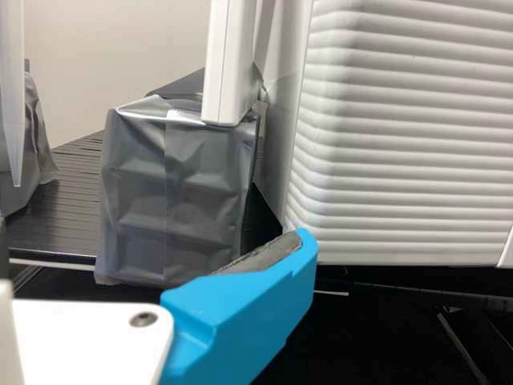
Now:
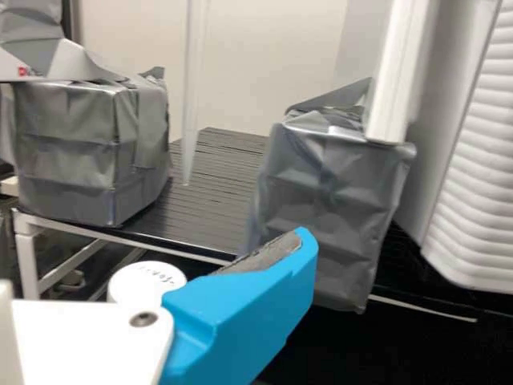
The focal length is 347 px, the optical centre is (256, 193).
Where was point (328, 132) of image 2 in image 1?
[166, 117]
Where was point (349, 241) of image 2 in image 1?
[208, 229]
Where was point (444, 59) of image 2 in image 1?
[288, 38]
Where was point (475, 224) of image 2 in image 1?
[311, 199]
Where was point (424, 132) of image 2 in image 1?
[280, 114]
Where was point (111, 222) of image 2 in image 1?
out of view
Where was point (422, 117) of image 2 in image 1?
[279, 99]
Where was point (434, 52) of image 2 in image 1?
[282, 32]
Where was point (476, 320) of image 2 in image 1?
[348, 294]
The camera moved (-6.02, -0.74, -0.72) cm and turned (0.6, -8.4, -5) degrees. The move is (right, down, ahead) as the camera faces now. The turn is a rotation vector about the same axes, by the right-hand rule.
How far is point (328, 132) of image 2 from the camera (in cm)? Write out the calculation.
Match in image 1: (166, 117)
Lens distortion: small
Without the rotation = (166, 117) rotated by (-0.6, 8.4, 5) degrees = (225, 117)
Shift in x = 225 − 328 = -103 px
Pixels from centre = 225 − 256 = -31 px
Depth = (focal length × move right − pixels from centre × move ahead) / shift = (347 × (-6.02) − (-31) × (-0.72)) / (-103) = (-2088.94 − 22.32) / (-103) = -2111.26 / (-103) = 20.5 cm
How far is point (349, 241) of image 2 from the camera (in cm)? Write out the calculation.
Match in image 1: (208, 229)
Lens distortion: small
Without the rotation = (208, 229) rotated by (-0.6, 8.4, 5) degrees = (256, 230)
Shift in x = 256 − 349 = -93 px
Pixels from centre = 256 − 256 = 0 px
Depth = (focal length × move right − pixels from centre × move ahead) / shift = (347 × (-6.02) − 0 × (-0.72)) / (-93) = (-2088.94 − 0) / (-93) = -2088.94 / (-93) = 22.5 cm
